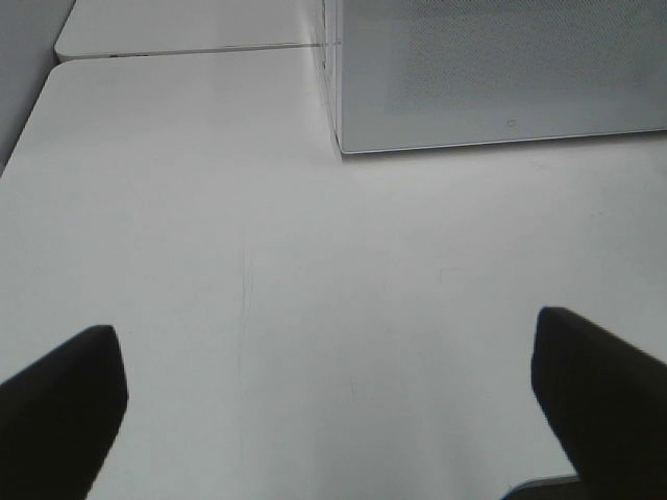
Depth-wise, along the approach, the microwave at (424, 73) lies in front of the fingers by 15.3 in.
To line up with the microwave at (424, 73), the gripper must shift right.
